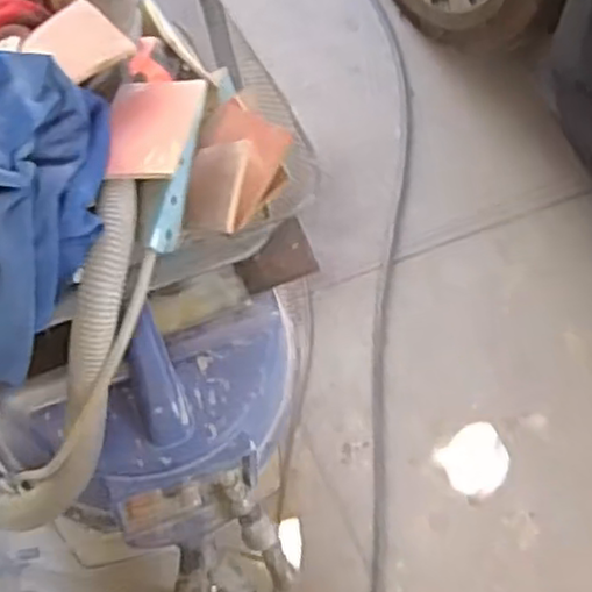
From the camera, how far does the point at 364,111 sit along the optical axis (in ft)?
5.261

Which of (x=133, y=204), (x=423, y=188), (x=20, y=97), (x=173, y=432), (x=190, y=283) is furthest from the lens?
(x=423, y=188)

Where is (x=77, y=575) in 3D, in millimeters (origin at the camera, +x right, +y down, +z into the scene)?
(-340, 427, 1262)

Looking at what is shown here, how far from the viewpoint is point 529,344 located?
1.554m

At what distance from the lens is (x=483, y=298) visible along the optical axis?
1.550 meters

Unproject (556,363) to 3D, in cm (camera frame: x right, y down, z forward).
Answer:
(45.6, 11.3, 155.2)

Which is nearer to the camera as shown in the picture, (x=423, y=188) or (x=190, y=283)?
(x=190, y=283)

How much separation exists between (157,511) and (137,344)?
18.9 cm

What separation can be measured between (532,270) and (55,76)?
3.883ft

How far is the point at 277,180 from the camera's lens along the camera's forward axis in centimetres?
68.5

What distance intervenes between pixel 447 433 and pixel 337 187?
47.1 cm

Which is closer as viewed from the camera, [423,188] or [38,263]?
[38,263]

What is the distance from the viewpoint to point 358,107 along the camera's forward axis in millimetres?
1602

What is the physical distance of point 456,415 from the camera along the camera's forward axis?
4.870 ft

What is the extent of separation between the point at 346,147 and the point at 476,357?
1.476ft

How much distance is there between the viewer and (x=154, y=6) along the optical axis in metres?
0.747

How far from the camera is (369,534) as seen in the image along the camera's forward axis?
142.0 cm

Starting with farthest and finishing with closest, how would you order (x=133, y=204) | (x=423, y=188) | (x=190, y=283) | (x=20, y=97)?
(x=423, y=188), (x=190, y=283), (x=133, y=204), (x=20, y=97)

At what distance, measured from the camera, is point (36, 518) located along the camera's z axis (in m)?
0.760

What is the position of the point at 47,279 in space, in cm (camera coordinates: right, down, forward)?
(-18.0, -1.1, 56.6)

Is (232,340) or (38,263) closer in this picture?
(38,263)

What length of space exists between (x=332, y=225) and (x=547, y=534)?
61.9cm

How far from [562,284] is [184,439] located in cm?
104.4
